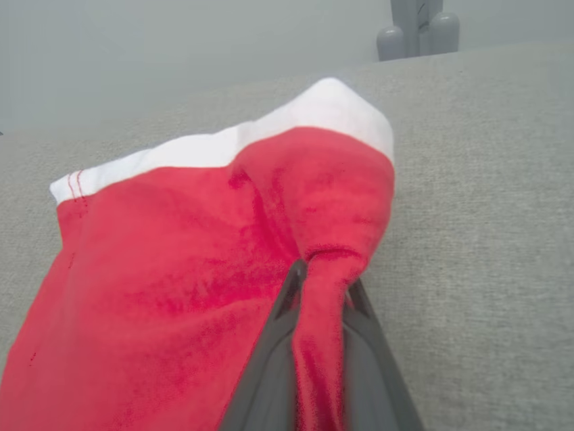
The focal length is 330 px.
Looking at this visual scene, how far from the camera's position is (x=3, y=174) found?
0.334 meters

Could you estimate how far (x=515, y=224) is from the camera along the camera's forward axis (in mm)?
131

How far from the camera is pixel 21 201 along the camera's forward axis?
0.937 ft

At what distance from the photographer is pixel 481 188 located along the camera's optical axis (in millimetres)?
147

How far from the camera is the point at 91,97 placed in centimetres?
71.3

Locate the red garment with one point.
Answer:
[168, 270]

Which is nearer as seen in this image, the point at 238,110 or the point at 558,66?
the point at 558,66

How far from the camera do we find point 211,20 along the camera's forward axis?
0.524m

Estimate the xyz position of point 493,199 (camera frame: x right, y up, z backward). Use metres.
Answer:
(0.092, 0.007, -0.142)

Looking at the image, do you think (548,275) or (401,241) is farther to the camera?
(401,241)

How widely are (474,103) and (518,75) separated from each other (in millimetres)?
36

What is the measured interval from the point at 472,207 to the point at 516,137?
1.95 inches

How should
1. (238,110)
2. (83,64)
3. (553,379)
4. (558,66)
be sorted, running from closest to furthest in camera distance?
1. (553,379)
2. (558,66)
3. (238,110)
4. (83,64)

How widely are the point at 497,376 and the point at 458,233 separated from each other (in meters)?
0.058

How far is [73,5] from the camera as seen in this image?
0.548m

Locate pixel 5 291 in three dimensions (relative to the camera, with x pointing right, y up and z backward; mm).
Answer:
(-181, -49, -221)

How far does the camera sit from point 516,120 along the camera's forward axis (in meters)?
0.165

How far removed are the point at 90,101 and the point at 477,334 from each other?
0.816m
